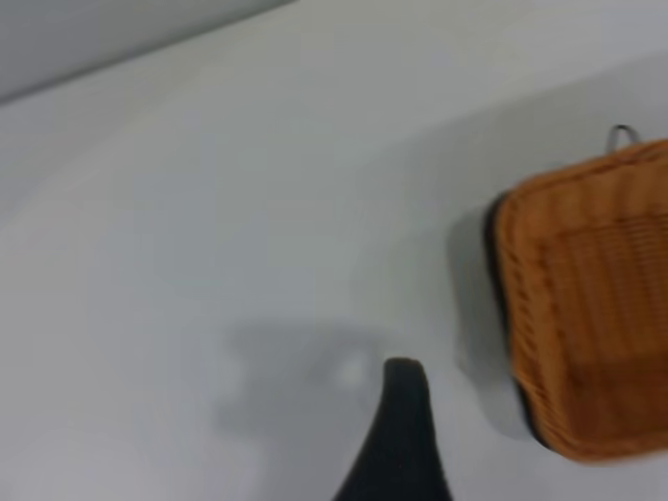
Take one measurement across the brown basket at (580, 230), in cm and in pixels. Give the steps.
Actual size ≈ 20.0 cm
Edges: (580, 164), (580, 459)
Size in pixels = 459 − 164 = 295 px
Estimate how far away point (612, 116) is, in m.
0.57
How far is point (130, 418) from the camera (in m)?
0.52
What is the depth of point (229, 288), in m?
0.54
